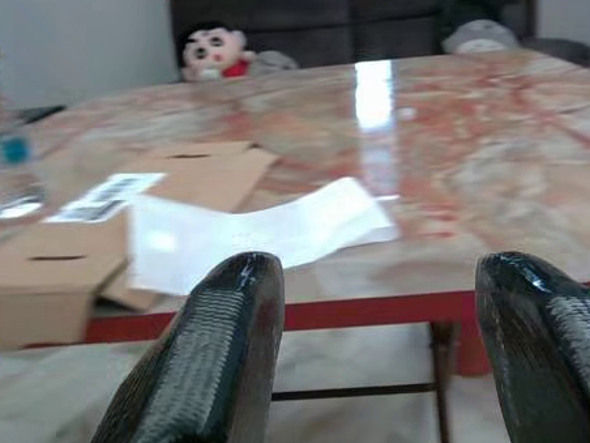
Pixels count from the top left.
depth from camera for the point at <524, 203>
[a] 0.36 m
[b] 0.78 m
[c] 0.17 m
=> [a] 0.36 m
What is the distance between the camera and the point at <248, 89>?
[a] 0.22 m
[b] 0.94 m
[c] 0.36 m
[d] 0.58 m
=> [b] 0.94 m
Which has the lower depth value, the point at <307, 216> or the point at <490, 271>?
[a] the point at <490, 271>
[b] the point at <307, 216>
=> [a] the point at <490, 271>
